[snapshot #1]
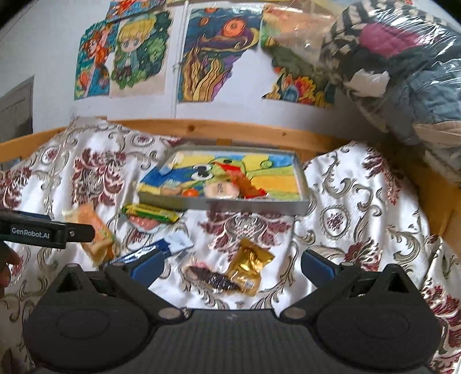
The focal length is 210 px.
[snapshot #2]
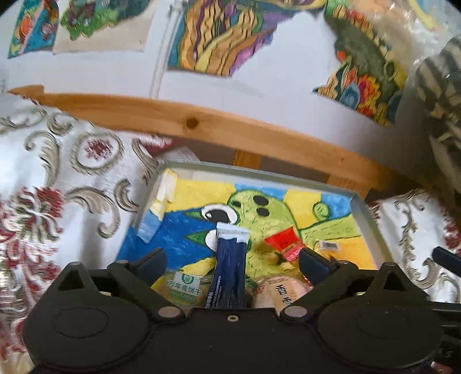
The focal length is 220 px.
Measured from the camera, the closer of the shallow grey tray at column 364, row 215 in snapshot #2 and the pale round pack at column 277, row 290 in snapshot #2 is the pale round pack.
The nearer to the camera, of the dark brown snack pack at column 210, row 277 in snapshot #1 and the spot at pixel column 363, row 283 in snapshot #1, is the spot at pixel column 363, row 283 in snapshot #1.
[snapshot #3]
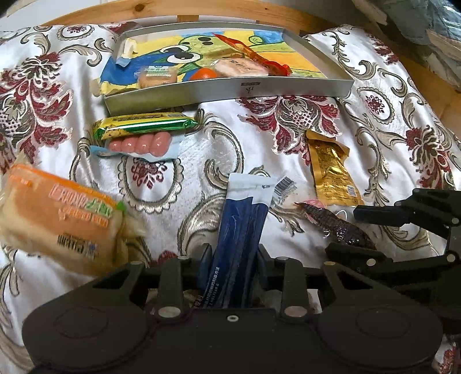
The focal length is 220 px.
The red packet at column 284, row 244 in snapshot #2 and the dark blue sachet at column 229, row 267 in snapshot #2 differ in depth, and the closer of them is the dark blue sachet.
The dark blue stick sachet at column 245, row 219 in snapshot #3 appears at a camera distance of 15.7 cm.
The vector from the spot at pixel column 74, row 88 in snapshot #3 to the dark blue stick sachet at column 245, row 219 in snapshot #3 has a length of 23.5 cm.
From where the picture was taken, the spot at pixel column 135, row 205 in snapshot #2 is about 23.4 cm away.
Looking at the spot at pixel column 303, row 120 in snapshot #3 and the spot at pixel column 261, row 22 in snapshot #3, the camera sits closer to the spot at pixel column 303, row 120 in snapshot #3.
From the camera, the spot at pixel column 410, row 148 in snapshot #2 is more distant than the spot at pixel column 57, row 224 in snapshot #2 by 27.0 cm.
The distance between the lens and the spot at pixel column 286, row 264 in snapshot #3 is 10.0 cm.
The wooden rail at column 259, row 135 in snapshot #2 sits 34.9 cm from the camera.
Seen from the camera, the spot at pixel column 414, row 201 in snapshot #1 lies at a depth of 33.8 cm.
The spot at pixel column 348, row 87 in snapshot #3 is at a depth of 26.8 cm.
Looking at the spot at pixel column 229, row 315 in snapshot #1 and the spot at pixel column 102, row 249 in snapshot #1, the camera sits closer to the spot at pixel column 229, row 315 in snapshot #1.
